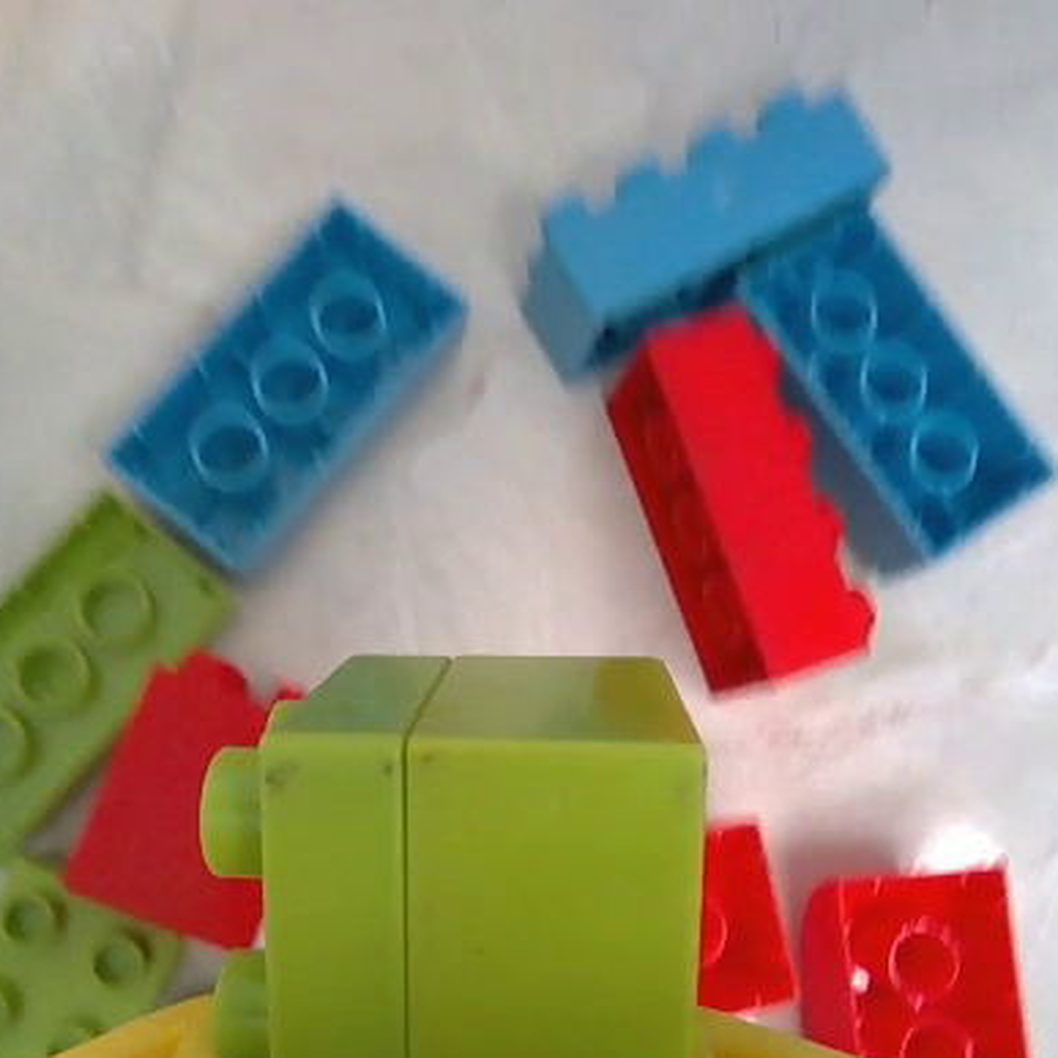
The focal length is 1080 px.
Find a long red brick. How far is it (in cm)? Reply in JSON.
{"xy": [736, 493], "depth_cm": 18.3}
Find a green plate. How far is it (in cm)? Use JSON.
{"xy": [45, 671], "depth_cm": 19.1}
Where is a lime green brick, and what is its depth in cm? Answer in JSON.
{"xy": [490, 876], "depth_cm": 6.8}
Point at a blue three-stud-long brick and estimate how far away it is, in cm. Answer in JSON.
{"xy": [291, 384], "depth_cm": 19.1}
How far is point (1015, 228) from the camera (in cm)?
22.8
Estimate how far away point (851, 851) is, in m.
0.208
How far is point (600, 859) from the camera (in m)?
0.068
